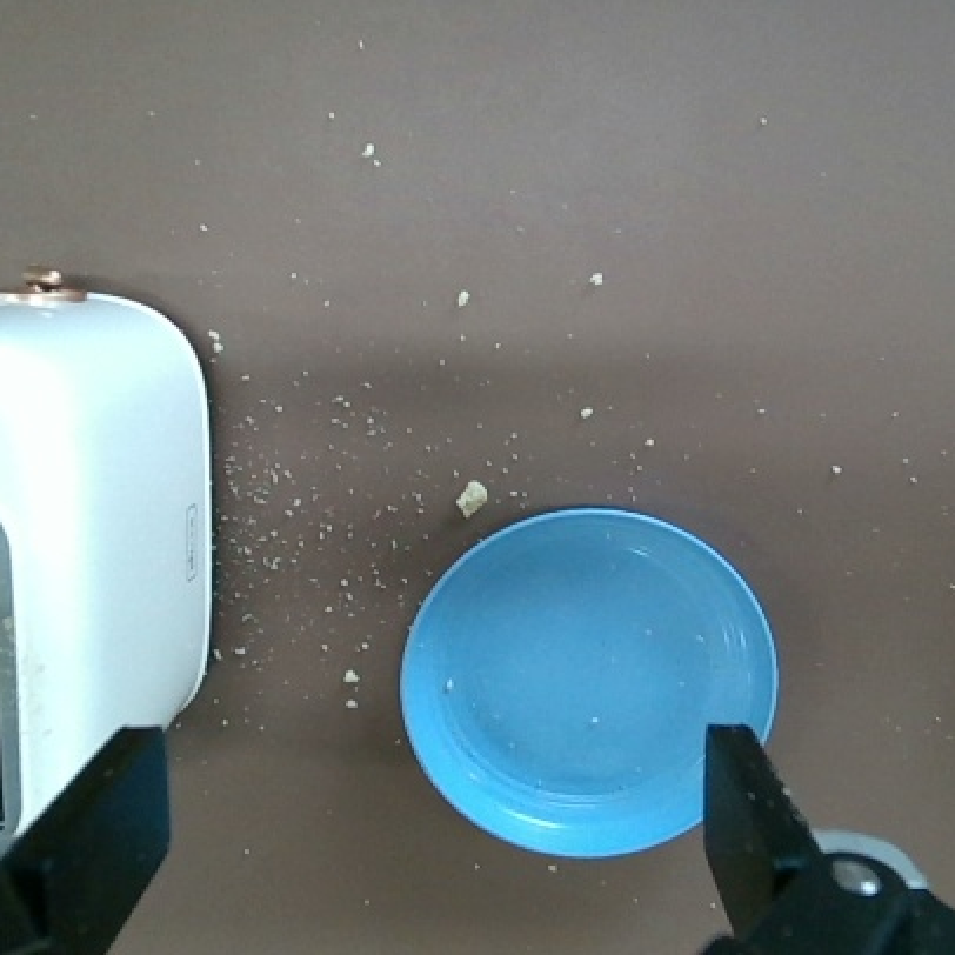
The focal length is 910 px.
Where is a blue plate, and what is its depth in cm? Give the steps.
Pixel: (575, 655)
Edge pixels: (474, 819), (697, 540)
Size in the image = √((697 − 474)² + (819 − 540)²) = 357 px
True size ≈ 19.6 cm
Distance from the camera = focal length × true size ÷ size in the image = 910 × 19.6 ÷ 357 = 50.0 cm
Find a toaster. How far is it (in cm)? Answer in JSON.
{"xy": [15, 438], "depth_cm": 31.4}
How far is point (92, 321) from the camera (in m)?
0.396
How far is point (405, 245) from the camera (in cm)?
46.2
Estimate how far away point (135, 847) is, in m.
0.137
